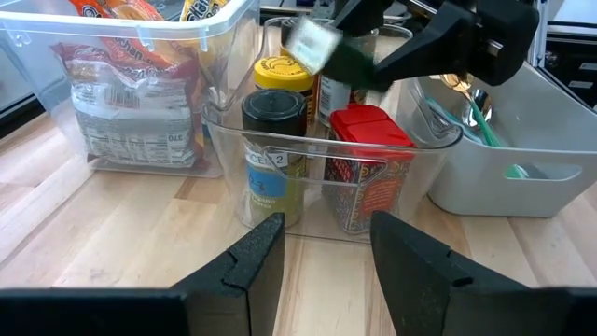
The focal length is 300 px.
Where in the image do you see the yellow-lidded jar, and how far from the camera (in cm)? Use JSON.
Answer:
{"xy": [283, 76], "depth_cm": 23.2}

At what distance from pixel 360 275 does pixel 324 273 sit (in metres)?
0.03

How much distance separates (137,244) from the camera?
0.24 metres

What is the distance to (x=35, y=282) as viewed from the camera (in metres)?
0.21

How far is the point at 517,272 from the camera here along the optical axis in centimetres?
22.8

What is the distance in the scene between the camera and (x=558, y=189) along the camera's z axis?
0.24m

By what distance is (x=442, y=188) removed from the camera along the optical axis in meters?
0.26

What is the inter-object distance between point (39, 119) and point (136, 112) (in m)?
0.21

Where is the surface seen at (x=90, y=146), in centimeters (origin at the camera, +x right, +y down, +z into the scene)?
(-19.6, -2.4, 27.9)

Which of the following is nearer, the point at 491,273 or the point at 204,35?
the point at 491,273

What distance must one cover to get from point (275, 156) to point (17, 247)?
218mm

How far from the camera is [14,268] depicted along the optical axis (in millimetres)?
219

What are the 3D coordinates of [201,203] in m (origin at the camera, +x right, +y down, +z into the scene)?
(-0.089, 0.028, 0.271)

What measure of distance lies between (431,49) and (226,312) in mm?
213

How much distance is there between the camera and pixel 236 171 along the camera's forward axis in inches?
8.45

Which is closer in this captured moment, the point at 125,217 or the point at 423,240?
the point at 423,240

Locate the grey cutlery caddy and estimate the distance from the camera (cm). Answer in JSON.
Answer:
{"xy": [522, 160], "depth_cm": 22.1}

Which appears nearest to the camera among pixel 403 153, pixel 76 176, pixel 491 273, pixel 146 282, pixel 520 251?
pixel 491 273

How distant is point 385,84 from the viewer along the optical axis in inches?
8.59
